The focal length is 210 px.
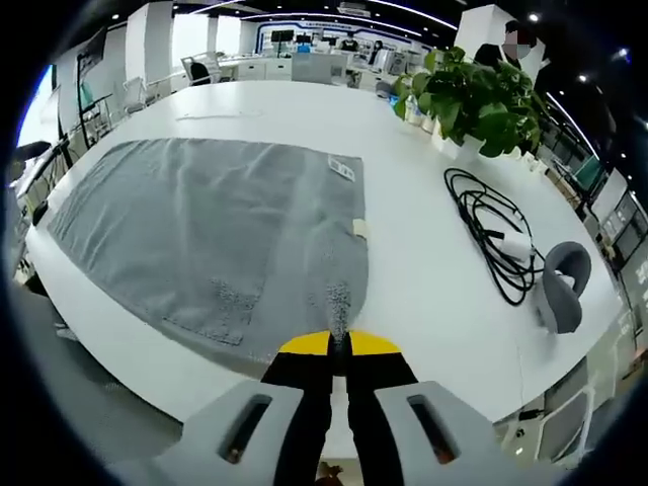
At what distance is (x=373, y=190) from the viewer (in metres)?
0.30

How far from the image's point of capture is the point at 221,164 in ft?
0.96

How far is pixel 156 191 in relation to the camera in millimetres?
236

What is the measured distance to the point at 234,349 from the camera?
0.14 meters

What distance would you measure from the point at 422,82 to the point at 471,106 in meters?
0.16

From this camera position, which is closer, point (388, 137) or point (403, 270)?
point (403, 270)

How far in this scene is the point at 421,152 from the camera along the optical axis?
1.436 feet

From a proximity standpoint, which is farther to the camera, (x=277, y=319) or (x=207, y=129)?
(x=207, y=129)

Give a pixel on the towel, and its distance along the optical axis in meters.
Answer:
(203, 233), 0.207 meters

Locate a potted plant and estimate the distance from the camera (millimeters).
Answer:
[471,96], 284 millimeters

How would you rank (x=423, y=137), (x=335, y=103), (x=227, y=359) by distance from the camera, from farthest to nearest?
(x=335, y=103), (x=423, y=137), (x=227, y=359)

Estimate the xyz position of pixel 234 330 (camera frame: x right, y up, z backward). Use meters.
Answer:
(-0.082, -0.078, -0.148)

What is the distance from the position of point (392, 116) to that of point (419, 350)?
65.7cm

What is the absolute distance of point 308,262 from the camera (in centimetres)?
20.4

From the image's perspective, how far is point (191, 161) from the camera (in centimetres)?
29.1

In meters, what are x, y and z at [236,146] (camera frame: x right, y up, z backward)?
(-0.179, 0.164, -0.337)

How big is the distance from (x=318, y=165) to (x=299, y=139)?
11.0 centimetres

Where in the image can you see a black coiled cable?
[486,238]

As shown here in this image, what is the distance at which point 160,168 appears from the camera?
0.28 metres

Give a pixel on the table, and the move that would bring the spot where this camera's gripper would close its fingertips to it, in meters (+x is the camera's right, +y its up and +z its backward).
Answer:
(435, 294), offset (0.100, -0.008, -0.080)

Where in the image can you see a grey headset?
[562, 289]

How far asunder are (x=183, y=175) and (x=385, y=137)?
1.408 ft
